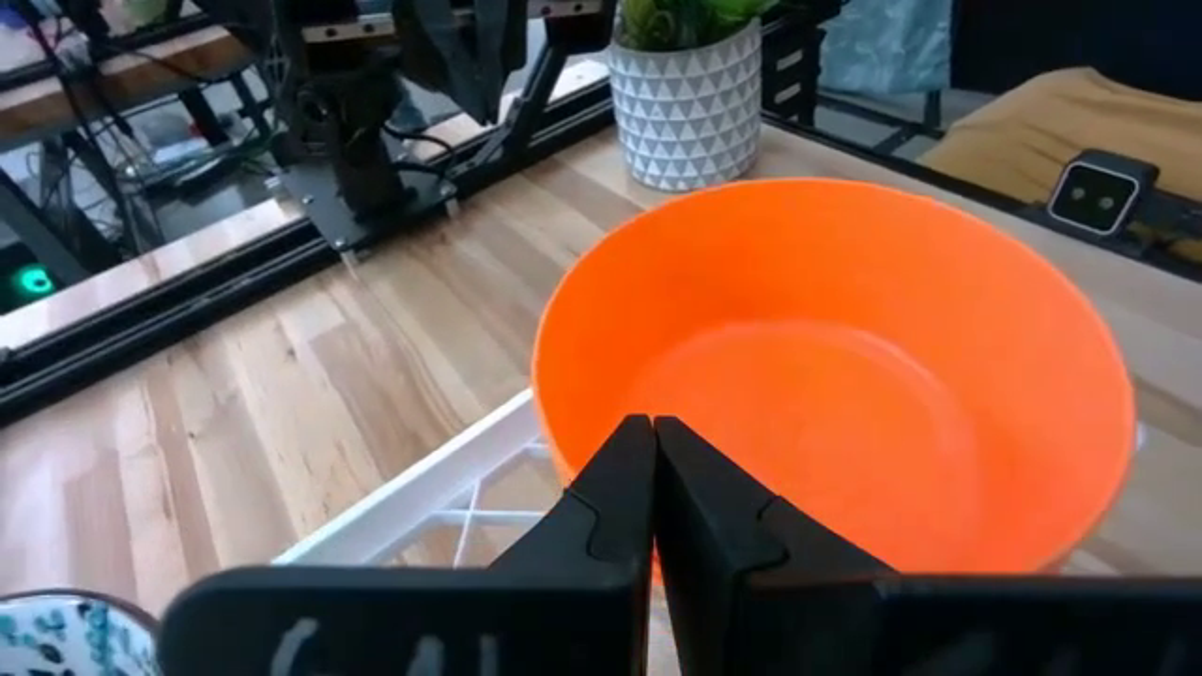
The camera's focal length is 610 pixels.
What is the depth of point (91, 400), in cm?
47.8
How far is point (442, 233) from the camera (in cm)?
57.6
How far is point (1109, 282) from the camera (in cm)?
41.0
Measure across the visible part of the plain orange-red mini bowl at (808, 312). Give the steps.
True size: about 12.4 cm
Edge pixels: (558, 288), (1131, 443)
Size in the image = sqrt((1131 - 558)^2 + (443 - 288)^2) = 594 px
